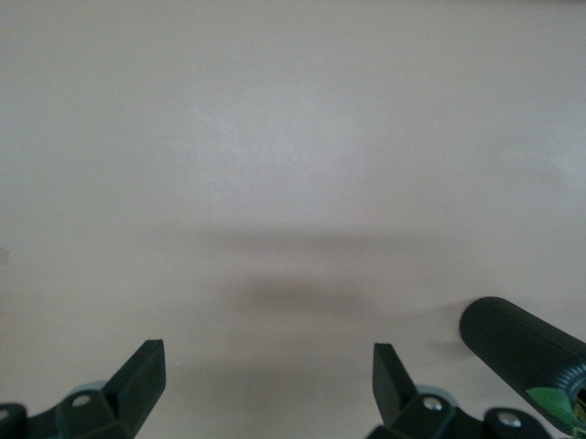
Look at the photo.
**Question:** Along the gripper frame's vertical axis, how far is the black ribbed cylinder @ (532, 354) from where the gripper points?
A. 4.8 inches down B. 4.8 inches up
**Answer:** A.

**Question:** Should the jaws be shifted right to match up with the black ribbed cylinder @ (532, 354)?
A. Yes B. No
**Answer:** A.

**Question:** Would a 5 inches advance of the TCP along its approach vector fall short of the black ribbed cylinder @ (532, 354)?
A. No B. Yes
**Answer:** B.

